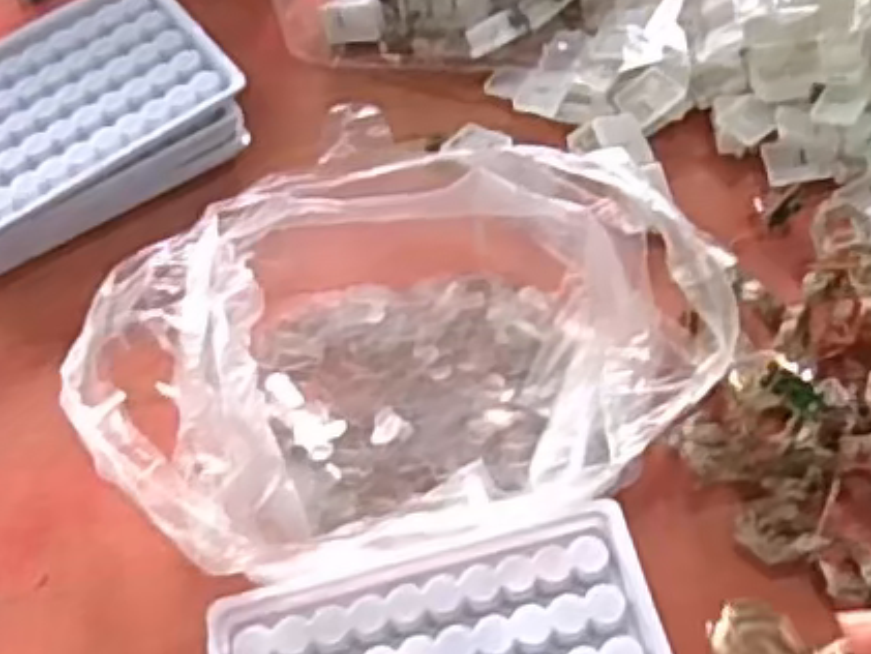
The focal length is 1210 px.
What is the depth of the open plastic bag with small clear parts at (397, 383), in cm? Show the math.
Edges: (88, 458), (727, 256)
Physical size ~ 23.5 cm
Size in pixels = sqrt((727 - 88)**2 + (458 - 256)**2) = 670 px
Distance from the camera = focal length * physical size / size in pixels = 1210 * 23.5 / 670 = 42.4 cm
